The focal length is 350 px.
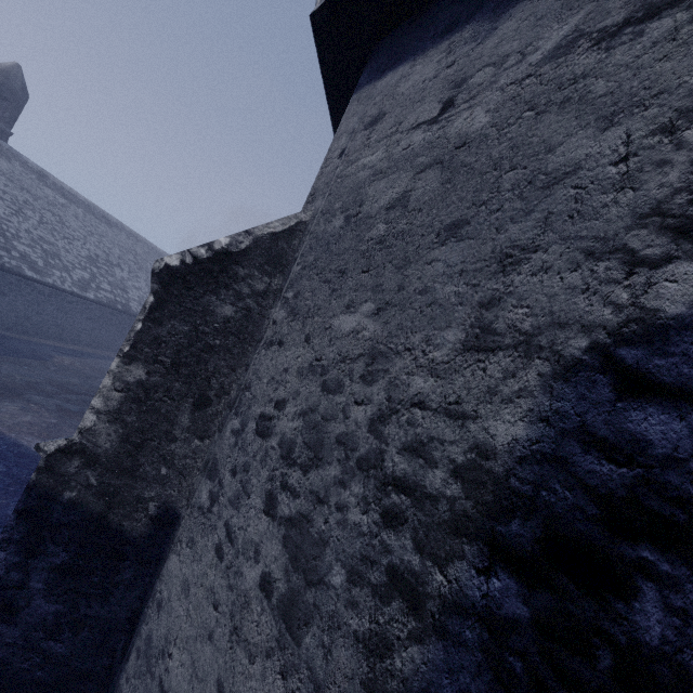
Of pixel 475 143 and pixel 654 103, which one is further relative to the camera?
pixel 475 143

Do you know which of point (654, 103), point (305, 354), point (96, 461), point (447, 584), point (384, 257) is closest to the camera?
point (447, 584)

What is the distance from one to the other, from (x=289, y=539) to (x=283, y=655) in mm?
524

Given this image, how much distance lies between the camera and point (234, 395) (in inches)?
127

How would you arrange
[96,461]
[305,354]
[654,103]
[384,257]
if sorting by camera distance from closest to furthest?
[654,103] < [384,257] < [305,354] < [96,461]

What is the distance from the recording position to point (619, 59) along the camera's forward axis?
168cm

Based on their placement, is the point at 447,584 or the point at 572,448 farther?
the point at 447,584

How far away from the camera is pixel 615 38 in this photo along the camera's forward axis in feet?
5.71

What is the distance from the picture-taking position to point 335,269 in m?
2.80

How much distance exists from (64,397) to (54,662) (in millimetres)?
10517

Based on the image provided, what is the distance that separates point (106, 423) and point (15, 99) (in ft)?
87.7

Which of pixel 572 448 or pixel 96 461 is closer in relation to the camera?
pixel 572 448

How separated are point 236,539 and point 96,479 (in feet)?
5.16

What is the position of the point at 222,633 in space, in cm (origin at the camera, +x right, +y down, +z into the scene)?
(-78, 180, 217)

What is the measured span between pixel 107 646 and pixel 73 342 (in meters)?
22.4

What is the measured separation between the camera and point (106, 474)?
3.06 meters

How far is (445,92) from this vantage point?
2.61 meters

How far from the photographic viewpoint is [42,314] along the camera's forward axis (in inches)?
711

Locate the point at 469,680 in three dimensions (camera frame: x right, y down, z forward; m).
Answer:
(0.43, 1.17, 1.21)

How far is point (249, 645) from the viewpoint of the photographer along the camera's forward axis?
1.98 metres

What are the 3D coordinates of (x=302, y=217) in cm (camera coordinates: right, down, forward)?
(-44, -129, 346)

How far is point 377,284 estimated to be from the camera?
235 centimetres

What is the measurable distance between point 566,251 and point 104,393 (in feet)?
11.8
